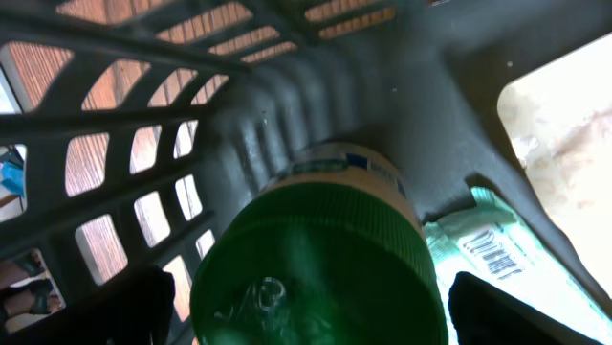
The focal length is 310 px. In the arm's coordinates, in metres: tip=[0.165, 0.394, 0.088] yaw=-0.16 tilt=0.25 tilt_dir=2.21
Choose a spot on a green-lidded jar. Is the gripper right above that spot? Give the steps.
Green-lidded jar: pixel (316, 276)
Where the gripper would land: (304, 283)
Error right in the image ≈ 0.006 m
Error up in the image ≈ 0.016 m
Image right, in the arm's axes = (cos(yaw), sin(yaw)) = (cos(-0.16), sin(-0.16)) = (0.987, -0.159)
Image up, in the arm's axes = (-sin(yaw), cos(yaw)) = (0.159, 0.987)
Move = error right × image right + error up × image up = 0.006 × (0.987, -0.159) + 0.016 × (0.159, 0.987) = (0.008, 0.015) m
Goal = tip + move = (0.165, 0.394) + (0.008, 0.015) = (0.173, 0.409) m
Distance to move = √(0.008² + 0.015²) = 0.017 m
Lined up (within 0.02 m)? 0.017 < 0.02, so yes
